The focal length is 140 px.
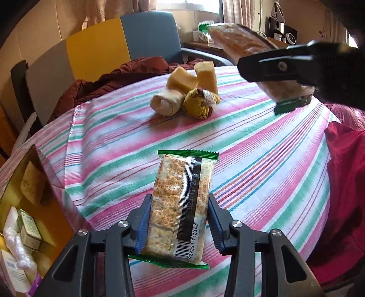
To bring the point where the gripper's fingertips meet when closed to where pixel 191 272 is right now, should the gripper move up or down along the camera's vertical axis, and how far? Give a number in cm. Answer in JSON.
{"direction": "down", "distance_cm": 7.1}

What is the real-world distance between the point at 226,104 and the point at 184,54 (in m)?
0.811

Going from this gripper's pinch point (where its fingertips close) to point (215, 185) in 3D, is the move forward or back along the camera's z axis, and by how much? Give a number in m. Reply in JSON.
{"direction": "forward", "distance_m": 0.028}

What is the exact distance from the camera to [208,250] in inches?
4.45

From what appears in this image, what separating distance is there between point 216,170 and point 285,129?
18.9 centimetres

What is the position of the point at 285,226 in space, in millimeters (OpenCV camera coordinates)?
(124, 78, 115)

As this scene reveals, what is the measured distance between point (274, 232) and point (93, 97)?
21.37 inches

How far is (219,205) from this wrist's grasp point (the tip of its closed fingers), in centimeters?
4.8

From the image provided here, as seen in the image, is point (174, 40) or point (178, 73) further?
point (174, 40)

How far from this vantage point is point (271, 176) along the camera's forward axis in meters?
0.160

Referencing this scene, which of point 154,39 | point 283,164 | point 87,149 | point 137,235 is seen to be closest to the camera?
point 137,235

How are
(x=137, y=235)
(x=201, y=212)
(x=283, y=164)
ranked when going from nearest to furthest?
1. (x=137, y=235)
2. (x=201, y=212)
3. (x=283, y=164)

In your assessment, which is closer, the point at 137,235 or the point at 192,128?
the point at 137,235

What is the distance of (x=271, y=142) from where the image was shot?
0.656 ft

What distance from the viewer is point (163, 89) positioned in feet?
0.782

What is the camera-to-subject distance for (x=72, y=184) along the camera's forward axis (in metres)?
0.169

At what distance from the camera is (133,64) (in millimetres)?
439

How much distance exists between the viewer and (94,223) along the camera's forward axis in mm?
133

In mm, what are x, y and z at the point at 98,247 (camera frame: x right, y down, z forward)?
(-48, 52, 61)

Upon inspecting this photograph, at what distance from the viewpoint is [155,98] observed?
0.226 meters

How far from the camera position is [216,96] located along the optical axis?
9.34 inches

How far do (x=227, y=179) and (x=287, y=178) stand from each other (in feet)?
0.310

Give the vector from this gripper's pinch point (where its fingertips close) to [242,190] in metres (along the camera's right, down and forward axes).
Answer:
(0.075, 0.002, 0.022)

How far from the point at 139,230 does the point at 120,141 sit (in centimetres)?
17.4

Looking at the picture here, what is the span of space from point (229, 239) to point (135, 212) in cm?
6.3

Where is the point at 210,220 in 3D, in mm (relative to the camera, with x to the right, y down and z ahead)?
(23, 44, 94)

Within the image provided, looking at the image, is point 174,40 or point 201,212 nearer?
point 201,212
